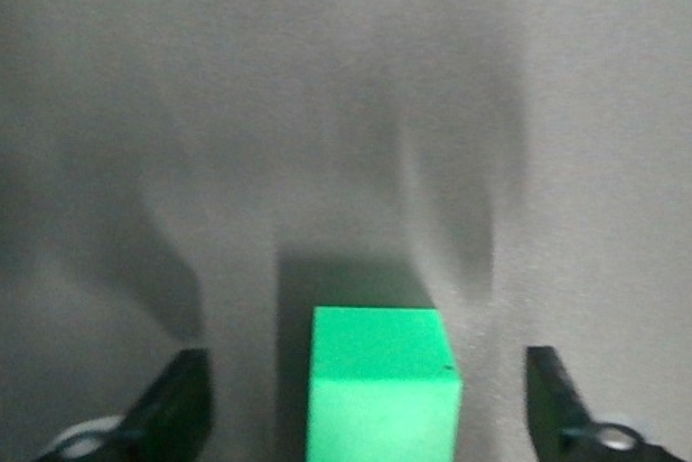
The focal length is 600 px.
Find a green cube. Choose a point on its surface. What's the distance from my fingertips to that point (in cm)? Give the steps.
Where the fingertips would meet: at (369, 393), depth: about 16.4 cm
Green cube: at (383, 372), depth: about 13.9 cm
Ahead = object depth - fingertip depth = 13.9 - 16.4 = -2.5 cm
Right of the fingertips: about 0.5 cm
Down from the fingertips: about -1.5 cm
Straight-line distance = sqrt(ahead^2 + right^2 + down^2) = sqrt((-2.5)^2 + 0.5^2 + (-1.5)^2) = 3.0 cm
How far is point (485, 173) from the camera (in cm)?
16.6
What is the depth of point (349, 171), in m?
0.162
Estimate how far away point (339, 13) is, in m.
0.151
